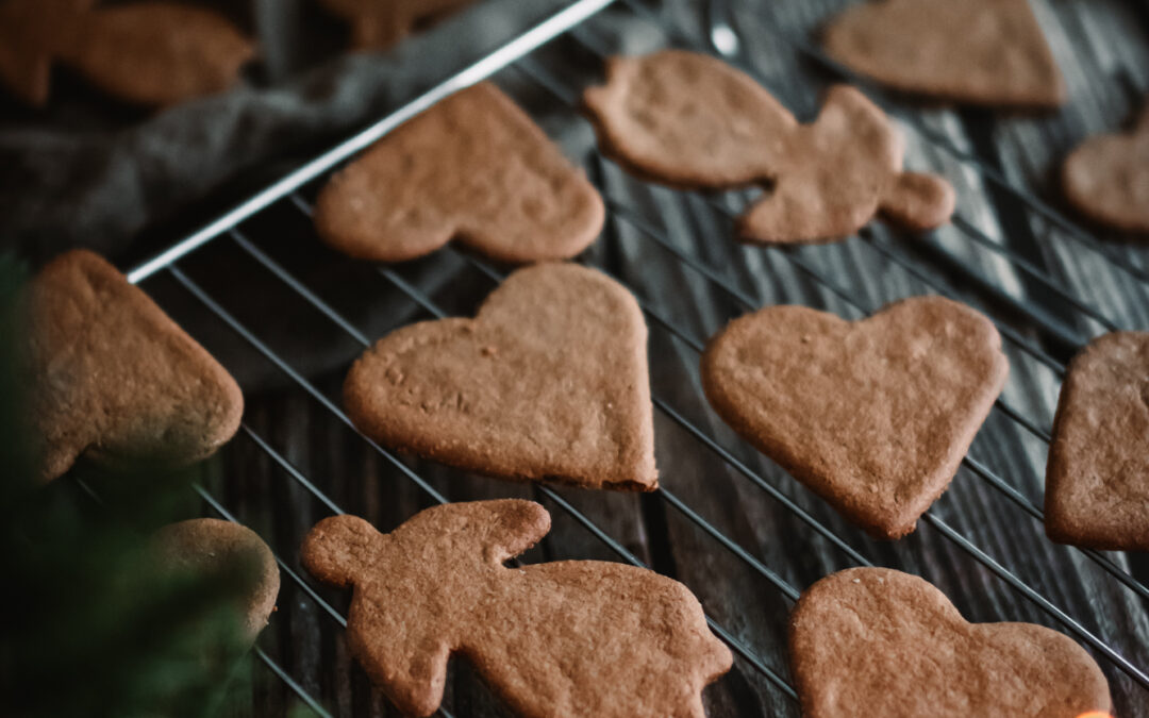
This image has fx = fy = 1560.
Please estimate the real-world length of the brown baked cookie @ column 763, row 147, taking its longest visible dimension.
About 8.2 cm.

